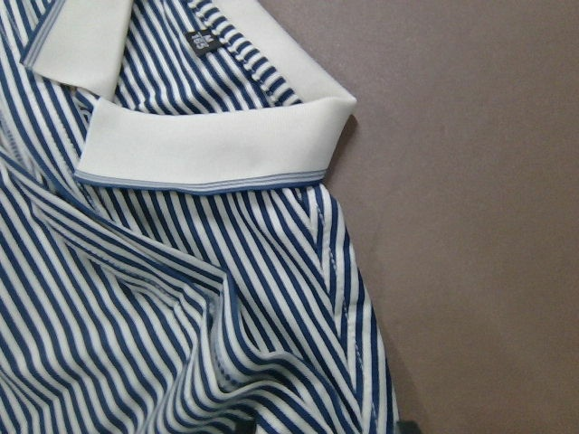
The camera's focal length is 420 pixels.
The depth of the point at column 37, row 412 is 18.1 cm.
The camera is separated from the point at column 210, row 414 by 16.3 cm.
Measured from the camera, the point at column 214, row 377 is 16.3 cm away.
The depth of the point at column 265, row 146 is 18.4 cm.
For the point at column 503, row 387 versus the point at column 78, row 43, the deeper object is the point at column 78, row 43.
